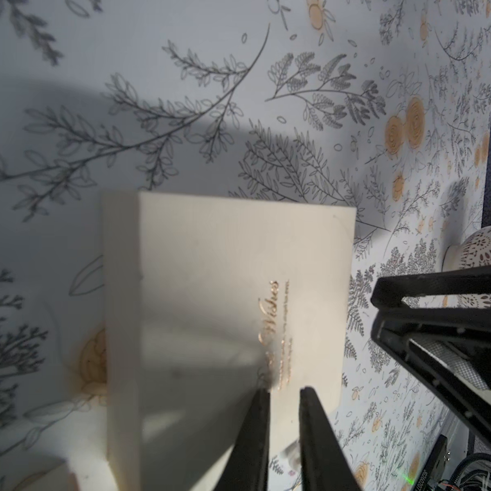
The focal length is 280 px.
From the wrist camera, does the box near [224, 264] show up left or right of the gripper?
left
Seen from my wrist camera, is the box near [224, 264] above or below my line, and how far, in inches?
up 1.9 inches
